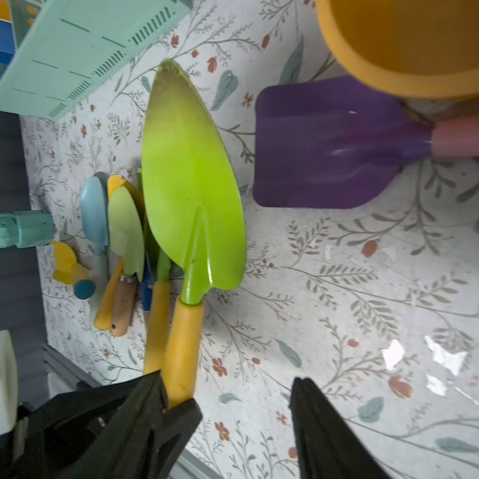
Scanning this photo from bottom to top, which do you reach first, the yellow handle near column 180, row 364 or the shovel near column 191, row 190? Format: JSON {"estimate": "the yellow handle"}
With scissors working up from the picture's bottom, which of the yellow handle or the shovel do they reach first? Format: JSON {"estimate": "the yellow handle"}
